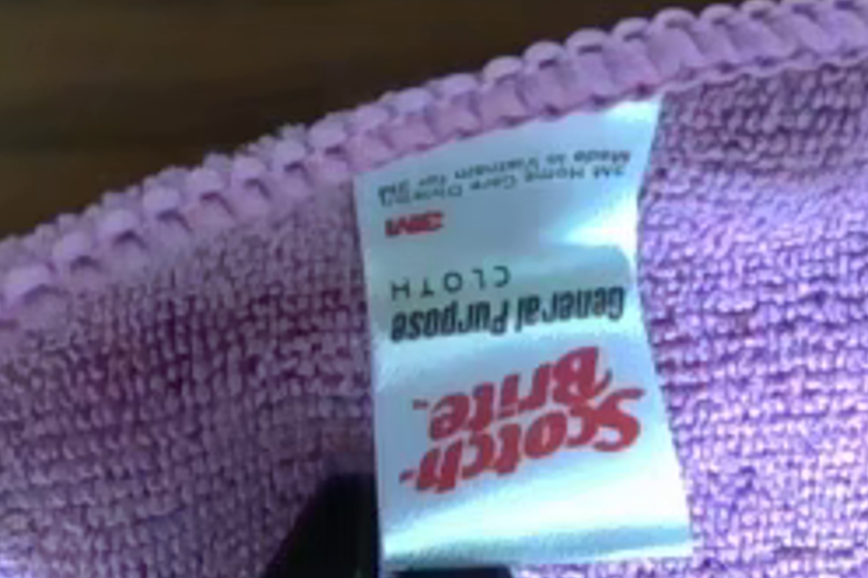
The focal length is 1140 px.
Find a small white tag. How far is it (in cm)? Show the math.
Position in the image: (519, 334)
Edge pixels: (371, 351), (647, 329)
Size in the image = √((647 - 371)² + (351 - 329)²) = 277 px
True size ≈ 2.2 cm
Depth = focal length × true size / size in the image = 1140 × 2.2 / 277 = 9.1 cm
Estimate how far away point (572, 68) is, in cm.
8.2
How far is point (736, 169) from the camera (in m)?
0.09
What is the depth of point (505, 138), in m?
0.08
